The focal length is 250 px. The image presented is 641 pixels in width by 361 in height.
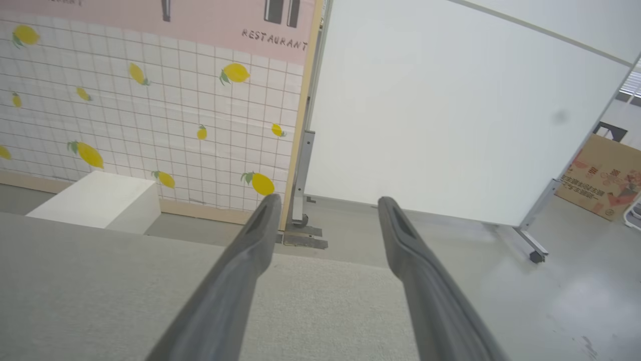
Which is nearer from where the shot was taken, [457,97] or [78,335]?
[78,335]

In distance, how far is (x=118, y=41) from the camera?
2.142 feet

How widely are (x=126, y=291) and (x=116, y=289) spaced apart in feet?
0.04

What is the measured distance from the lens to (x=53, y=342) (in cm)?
24.2

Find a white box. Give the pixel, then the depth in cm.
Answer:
[94,198], 74.3 cm

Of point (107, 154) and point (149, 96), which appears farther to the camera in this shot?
point (107, 154)

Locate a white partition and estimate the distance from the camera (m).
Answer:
[440,125], 0.933 m

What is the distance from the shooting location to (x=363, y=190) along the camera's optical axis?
1081 millimetres

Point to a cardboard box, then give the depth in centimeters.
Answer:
(601, 175), 157.0 centimeters

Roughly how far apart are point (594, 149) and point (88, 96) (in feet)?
8.54

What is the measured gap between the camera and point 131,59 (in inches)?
26.63

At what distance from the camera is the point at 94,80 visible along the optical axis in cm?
70.1

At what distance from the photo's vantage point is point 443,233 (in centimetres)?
117.7

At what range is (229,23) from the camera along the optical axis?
639 millimetres

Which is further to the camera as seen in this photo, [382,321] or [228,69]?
[228,69]

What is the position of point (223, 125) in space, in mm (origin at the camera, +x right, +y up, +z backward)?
(-303, 168, -770)

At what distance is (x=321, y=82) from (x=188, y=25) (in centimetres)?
41.9

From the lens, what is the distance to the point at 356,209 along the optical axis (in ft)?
3.93

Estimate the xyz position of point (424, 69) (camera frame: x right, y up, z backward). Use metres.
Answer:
(0.351, 0.372, -0.836)

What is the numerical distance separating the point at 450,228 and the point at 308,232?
73.0 cm

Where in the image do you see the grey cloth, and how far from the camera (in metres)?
(99, 281), 0.313 metres
